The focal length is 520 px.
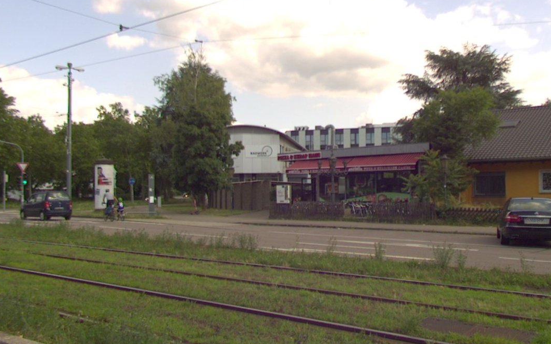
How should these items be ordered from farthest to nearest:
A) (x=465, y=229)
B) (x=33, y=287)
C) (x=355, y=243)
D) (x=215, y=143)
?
(x=215, y=143)
(x=465, y=229)
(x=355, y=243)
(x=33, y=287)

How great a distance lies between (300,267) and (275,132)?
54.1 meters

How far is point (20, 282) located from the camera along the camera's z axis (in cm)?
945

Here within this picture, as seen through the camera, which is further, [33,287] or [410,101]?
[410,101]

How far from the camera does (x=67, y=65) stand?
3872 centimetres

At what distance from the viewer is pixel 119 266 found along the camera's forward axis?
1149 cm

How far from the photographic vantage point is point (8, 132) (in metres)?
73.0

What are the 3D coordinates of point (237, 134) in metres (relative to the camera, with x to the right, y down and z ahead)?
(-4.57, -4.57, 65.20)

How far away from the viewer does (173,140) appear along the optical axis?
45.4 metres

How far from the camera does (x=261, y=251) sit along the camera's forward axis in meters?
13.9

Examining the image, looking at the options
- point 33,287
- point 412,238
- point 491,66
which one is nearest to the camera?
point 33,287

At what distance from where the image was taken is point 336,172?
31.2 metres

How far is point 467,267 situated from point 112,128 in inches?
2422

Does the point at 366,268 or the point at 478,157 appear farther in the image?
the point at 478,157

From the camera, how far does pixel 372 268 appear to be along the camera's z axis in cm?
947

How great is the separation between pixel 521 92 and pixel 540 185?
114ft

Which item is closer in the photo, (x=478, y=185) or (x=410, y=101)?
(x=478, y=185)

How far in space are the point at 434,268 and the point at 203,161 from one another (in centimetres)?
3158

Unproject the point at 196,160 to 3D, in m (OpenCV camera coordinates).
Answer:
(-5.68, -0.79, 38.46)

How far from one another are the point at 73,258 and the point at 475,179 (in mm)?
24688

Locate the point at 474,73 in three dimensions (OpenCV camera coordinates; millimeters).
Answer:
(21995, -10603, 55909)

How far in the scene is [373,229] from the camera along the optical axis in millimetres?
23253

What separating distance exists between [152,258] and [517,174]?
23687mm
